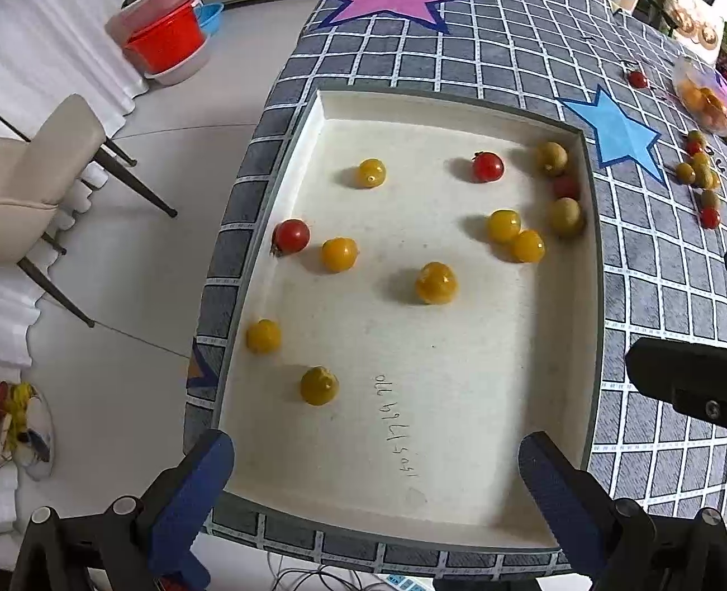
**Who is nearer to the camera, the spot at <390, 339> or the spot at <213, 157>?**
the spot at <390, 339>

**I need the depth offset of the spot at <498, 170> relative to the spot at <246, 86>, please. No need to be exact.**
-848 mm

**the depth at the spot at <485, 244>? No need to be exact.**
214 mm

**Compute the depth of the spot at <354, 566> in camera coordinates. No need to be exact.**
165 mm

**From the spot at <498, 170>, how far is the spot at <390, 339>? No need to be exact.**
138 mm

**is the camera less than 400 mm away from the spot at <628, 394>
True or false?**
true

